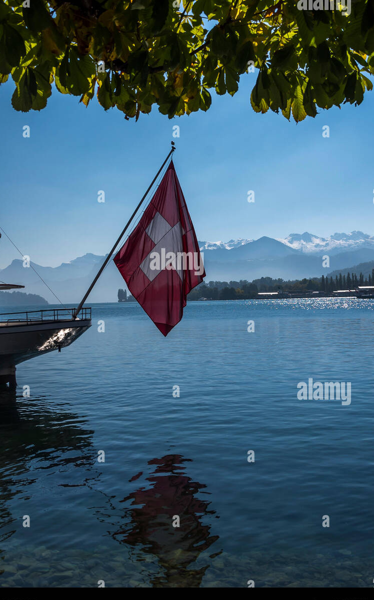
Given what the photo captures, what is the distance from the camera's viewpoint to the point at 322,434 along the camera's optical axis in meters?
19.1

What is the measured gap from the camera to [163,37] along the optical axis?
6031 mm

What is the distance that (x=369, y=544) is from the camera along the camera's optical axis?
9766 mm

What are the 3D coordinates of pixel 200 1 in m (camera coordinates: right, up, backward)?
(0.14, 3.14, -4.96)

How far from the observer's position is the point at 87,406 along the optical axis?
90.2 feet

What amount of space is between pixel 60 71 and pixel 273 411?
21.4 meters

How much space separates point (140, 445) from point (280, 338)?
59.9 metres

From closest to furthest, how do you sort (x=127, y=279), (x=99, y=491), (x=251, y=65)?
(x=251, y=65) → (x=127, y=279) → (x=99, y=491)

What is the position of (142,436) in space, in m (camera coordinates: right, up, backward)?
(-1.81, -5.54, -19.63)

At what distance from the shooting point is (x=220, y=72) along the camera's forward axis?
621 cm

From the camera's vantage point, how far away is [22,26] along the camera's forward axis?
4.47 metres

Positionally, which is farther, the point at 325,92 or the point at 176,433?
the point at 176,433

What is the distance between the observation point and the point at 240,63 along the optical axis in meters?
5.02

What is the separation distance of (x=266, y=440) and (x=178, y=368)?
2534 centimetres

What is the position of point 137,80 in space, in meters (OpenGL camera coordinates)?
(-0.58, 2.56, -5.51)

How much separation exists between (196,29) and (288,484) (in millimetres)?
11443

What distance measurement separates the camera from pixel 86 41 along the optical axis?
16.2ft

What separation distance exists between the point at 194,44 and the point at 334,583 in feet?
30.4

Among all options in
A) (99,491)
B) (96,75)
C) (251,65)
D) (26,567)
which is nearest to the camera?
(251,65)

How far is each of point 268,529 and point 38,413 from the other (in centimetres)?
1865

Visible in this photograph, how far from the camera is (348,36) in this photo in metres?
3.95

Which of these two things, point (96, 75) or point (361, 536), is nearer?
point (96, 75)

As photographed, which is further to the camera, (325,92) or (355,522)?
(355,522)
